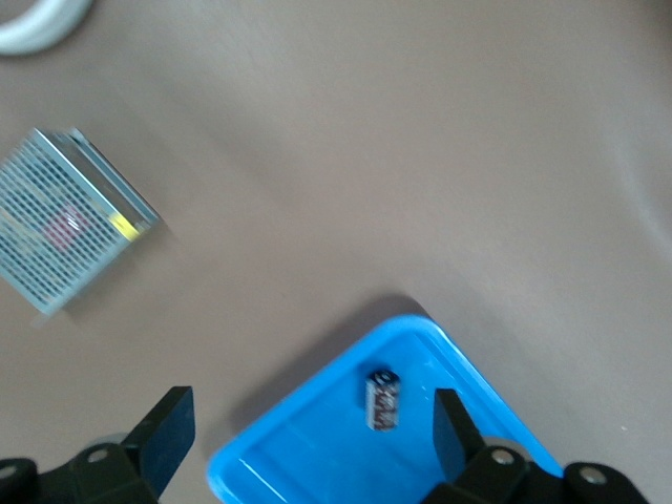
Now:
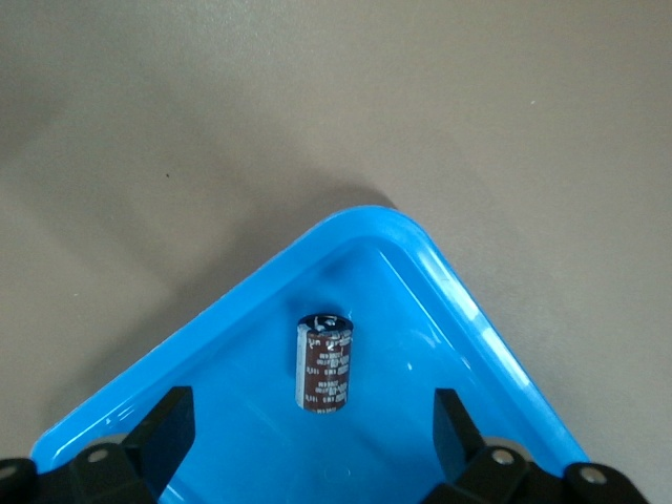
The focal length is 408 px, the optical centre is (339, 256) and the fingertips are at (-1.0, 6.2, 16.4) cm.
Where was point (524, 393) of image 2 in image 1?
[499, 408]
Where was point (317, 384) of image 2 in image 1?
[380, 414]
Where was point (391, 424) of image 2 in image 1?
[425, 436]
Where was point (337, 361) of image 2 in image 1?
[393, 402]
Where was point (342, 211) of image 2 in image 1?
[392, 318]
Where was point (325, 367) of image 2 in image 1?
[385, 405]
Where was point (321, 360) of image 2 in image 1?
[383, 401]
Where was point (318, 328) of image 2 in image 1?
[380, 382]
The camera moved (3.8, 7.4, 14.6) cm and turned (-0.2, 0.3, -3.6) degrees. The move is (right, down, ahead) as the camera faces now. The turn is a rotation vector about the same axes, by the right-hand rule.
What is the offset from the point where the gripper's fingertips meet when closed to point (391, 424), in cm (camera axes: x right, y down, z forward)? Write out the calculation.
In image 1: (425, 436)
Lens distortion: small
Corrected for the turn = (425, 436) rotated by (0.2, -0.3, 3.6) degrees = (411, 439)
Parallax in x = 411 - 391 = 20 px
Pixels from centre = 411 - 339 = 72 px
Depth = (focal length * move right - pixels from centre * move ahead) / parallax = (408 * 3.8 - 72 * 14.6) / 20 = (1550.4 - 1051.2) / 20 = 499.2 / 20 = 25.0 cm
Right of the camera = (x - centre x) * depth / focal length = (391 - 339) * 25.0 / 408 = 3.2 cm
Down from the camera = (y - centre y) * depth / focal length = (424 - 256) * 25.0 / 408 = 10.3 cm
Offset = (right, down, depth) - fingertips = (3.2, 10.3, 25.0) - (-1.0, 6.2, 16.4) = (4.2, 4.1, 8.6) cm
Between the fingers? no
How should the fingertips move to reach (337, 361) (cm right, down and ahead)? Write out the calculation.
In image 1: (393, 402)
Lens distortion: small
Corrected for the turn = (393, 402) rotated by (0.2, -0.3, 3.6) degrees = (382, 403)
Parallax in x = 382 - 337 = 45 px
Pixels from centre = 382 - 339 = 43 px
Depth = (focal length * move right - pixels from centre * move ahead) / parallax = (408 * 3.8 - 43 * 14.6) / 45 = (1550.4 - 627.8) / 45 = 922.6 / 45 = 20.5 cm
Right of the camera = (x - centre x) * depth / focal length = (337 - 339) * 20.5 / 408 = -0.1 cm
Down from the camera = (y - centre y) * depth / focal length = (361 - 256) * 20.5 / 408 = 5.3 cm
Offset = (right, down, depth) - fingertips = (-0.1, 5.3, 20.5) - (-1.0, 6.2, 16.4) = (0.9, -0.9, 4.1) cm
Between the fingers? no
